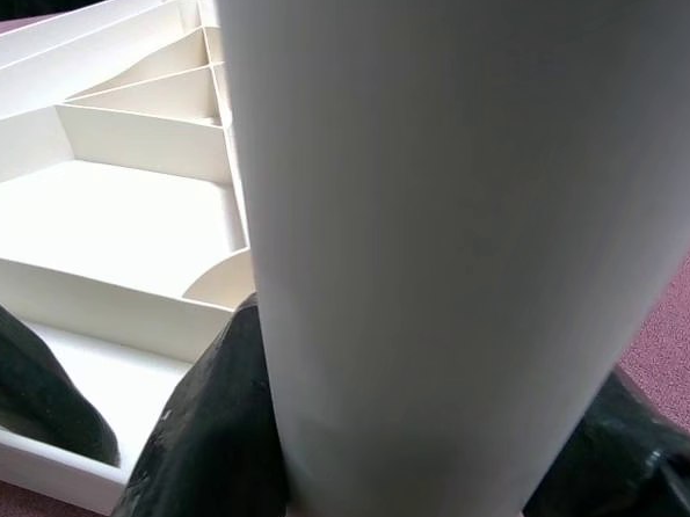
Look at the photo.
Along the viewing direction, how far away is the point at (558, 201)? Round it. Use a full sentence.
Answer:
The point at (558, 201) appears at a camera distance of 5cm.
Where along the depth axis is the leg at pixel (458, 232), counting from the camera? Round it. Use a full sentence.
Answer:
As far as I can tell, the leg at pixel (458, 232) is 5cm from the camera.
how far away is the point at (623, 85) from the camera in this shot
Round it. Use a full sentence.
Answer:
Relative to the camera, the point at (623, 85) sits at a depth of 4cm.
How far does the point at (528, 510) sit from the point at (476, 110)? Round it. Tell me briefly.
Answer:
Straight-line distance, the point at (476, 110) to the point at (528, 510): 5cm.
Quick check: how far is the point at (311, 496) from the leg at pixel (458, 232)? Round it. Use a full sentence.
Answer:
Taking depth into account, the point at (311, 496) and the leg at pixel (458, 232) are 4cm apart.
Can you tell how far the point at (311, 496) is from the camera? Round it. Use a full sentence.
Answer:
The point at (311, 496) appears at a camera distance of 6cm.
